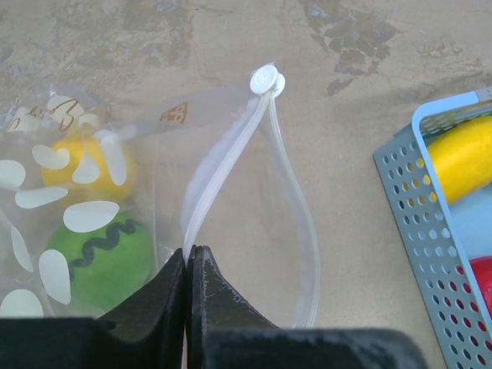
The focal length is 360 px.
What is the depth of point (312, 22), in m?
0.391
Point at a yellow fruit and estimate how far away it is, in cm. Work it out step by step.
Pixel: (468, 151)
Edge pixels: (457, 126), (488, 183)
Size in pixels = √((488 - 457)² + (183 - 126)²) = 65 px
Physical size ≈ 5.8 cm
Distance = focal length · physical size / size in pixels = 360 · 5.8 / 65 = 32.1 cm
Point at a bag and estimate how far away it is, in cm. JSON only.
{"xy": [107, 192], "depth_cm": 26.0}
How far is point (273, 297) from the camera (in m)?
0.334
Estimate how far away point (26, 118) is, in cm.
26.9
